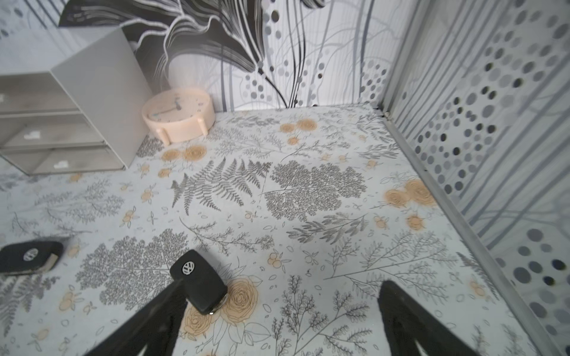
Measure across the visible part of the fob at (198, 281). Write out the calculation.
Actual size ≈ 6.7 cm
Edges: (179, 257), (219, 307)
Apparent size = sqrt((219 - 179)^2 + (307 - 257)^2) = 64 px
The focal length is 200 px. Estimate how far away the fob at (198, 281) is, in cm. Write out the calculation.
Depth = focal length * actual size / apparent size = 200 * 6.7 / 64 = 20.9 cm
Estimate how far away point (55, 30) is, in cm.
32.9
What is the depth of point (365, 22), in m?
0.382
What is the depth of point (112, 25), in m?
0.342
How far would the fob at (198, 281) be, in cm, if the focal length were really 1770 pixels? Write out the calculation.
Depth = focal length * actual size / apparent size = 1770 * 6.7 / 64 = 185.3 cm
